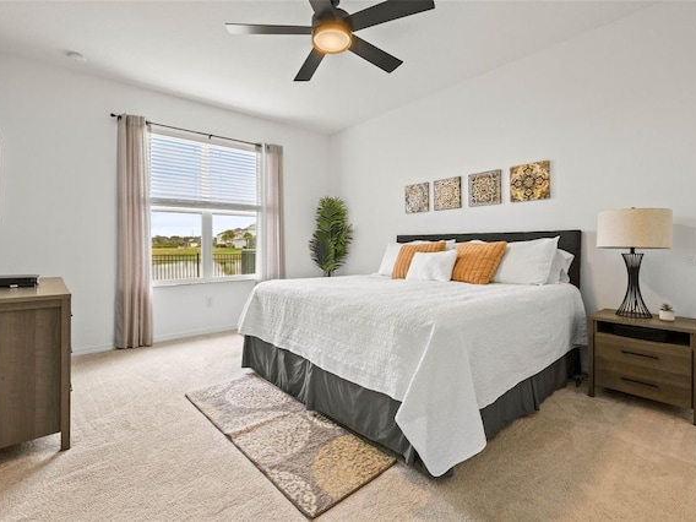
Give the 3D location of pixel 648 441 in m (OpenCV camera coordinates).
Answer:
(1.65, 0.99, 2.02)

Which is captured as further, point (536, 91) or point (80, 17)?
point (536, 91)

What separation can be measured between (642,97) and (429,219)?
209 centimetres

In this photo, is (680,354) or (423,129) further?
(423,129)

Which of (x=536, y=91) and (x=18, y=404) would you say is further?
(x=536, y=91)

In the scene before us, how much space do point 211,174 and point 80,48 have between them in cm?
173

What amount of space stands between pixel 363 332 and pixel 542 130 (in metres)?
2.67

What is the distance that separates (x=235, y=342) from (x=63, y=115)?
9.41ft

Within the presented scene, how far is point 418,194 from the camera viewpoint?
4362mm

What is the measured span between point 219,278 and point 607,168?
4219 mm

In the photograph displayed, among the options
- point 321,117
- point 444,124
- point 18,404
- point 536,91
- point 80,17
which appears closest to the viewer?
point 18,404

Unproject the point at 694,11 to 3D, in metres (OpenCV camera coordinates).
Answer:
(2.40, -1.73, 2.56)

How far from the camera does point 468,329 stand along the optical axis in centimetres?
177

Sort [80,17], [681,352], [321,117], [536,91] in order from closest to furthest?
[681,352]
[80,17]
[536,91]
[321,117]

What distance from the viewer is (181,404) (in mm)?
2453

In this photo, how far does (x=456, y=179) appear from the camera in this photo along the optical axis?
3.97m

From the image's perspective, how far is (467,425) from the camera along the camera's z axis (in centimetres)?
160

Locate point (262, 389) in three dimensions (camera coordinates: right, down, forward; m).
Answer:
(-0.65, 0.97, 2.73)

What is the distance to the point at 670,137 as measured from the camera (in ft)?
8.79

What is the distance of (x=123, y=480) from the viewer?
1644 mm

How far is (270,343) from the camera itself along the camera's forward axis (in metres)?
2.83

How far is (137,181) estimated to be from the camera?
12.6 feet

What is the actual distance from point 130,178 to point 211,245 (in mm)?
1194
